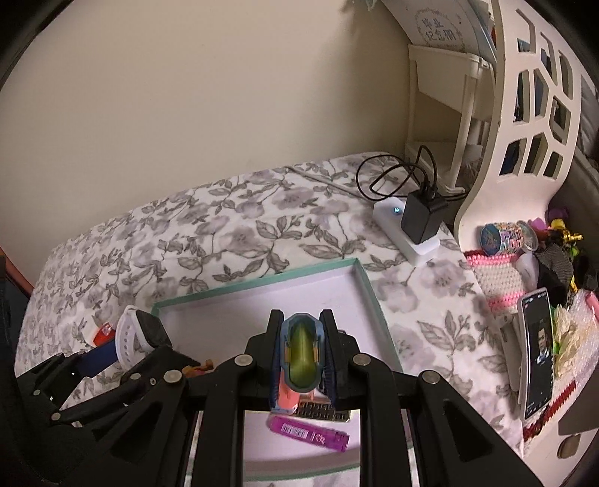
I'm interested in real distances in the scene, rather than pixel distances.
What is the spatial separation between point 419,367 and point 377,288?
0.372ft

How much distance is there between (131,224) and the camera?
45.6cm

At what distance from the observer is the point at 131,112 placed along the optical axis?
338 mm

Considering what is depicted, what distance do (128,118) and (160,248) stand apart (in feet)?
1.091

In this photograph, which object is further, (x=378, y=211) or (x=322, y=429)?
(x=378, y=211)

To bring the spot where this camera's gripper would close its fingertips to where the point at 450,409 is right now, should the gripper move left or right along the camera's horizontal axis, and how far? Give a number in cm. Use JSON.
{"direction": "right", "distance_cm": 4.6}

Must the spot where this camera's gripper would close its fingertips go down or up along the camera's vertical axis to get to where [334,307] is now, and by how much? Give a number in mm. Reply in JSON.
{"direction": "down", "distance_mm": 23}

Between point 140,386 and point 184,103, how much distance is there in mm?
508

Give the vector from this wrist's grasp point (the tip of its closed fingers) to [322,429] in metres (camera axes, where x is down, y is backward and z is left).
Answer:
(0.131, -0.048, -0.023)

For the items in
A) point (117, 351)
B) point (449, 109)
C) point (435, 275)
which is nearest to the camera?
point (117, 351)

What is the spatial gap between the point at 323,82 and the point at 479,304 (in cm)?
49.0

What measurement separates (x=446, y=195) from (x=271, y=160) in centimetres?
39.0

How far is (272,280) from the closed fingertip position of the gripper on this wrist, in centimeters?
15.4

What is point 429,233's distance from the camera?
257 millimetres

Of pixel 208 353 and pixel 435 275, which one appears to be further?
pixel 435 275

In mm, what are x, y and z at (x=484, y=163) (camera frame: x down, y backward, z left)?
(-120, -203, -237)

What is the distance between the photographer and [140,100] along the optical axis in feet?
1.065

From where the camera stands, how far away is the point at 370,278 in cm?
28.7

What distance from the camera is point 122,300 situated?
319mm

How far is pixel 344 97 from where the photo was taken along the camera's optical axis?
0.408 meters

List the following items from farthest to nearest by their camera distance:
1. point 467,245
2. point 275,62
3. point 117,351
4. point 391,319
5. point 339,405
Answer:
point 275,62 → point 467,245 → point 391,319 → point 117,351 → point 339,405

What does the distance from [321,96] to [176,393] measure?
52.7 centimetres

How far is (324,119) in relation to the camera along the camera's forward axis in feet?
1.460

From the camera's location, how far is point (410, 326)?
9.39 inches

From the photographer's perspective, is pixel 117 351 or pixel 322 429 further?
pixel 322 429

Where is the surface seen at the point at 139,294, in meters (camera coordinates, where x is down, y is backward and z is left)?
(0.063, -0.322, 0.271)

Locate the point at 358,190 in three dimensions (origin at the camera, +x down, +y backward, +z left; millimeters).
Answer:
(-120, -393, -109)
